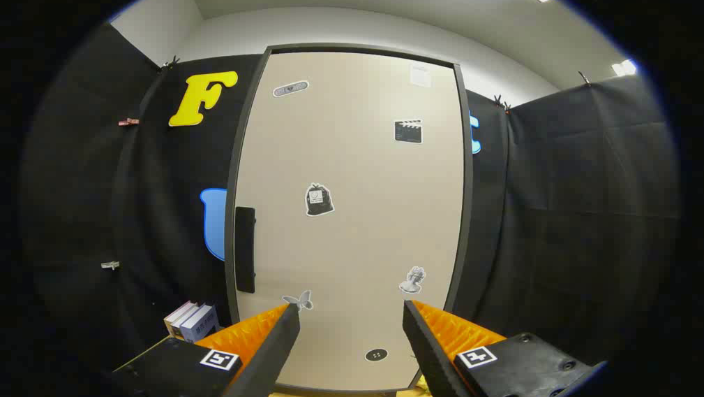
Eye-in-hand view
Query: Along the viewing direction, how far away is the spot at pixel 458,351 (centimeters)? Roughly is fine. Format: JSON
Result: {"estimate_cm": 7}
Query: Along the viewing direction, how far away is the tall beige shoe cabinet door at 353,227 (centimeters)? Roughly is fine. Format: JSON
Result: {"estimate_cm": 31}
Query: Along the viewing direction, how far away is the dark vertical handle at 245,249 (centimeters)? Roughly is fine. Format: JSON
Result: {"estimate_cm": 30}
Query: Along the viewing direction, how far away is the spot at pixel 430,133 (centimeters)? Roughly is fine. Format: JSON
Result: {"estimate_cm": 33}
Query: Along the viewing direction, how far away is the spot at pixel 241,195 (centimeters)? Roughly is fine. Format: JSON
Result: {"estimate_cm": 31}
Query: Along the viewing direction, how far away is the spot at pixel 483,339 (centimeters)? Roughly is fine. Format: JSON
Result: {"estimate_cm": 8}
